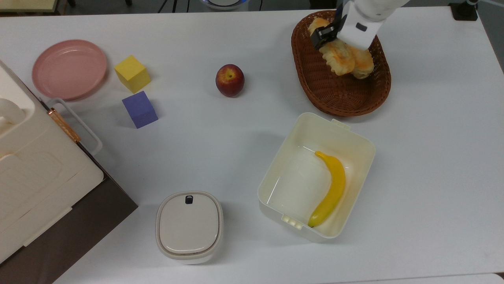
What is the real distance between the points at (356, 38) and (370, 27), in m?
0.032
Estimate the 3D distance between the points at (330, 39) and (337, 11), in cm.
7.6
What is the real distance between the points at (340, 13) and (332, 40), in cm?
8.3
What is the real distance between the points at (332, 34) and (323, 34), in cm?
2.0
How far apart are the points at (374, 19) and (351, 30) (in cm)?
4.6
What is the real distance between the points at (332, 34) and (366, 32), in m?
0.121
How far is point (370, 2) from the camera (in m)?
0.613
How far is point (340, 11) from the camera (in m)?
0.711
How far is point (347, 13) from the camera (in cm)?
65.2
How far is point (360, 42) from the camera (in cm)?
65.8
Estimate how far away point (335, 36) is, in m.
0.779
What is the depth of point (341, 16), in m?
0.710
